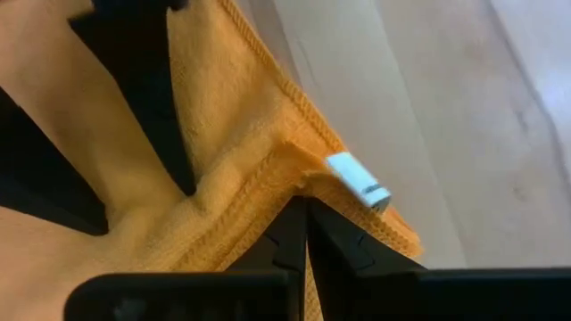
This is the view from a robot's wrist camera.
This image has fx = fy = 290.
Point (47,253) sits 130 mm from the camera.
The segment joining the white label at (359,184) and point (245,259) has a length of 63 mm.
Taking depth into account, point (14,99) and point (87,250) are 72 mm apart.
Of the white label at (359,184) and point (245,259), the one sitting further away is the white label at (359,184).
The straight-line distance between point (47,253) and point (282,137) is 119 mm.
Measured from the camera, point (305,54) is 138 mm away.
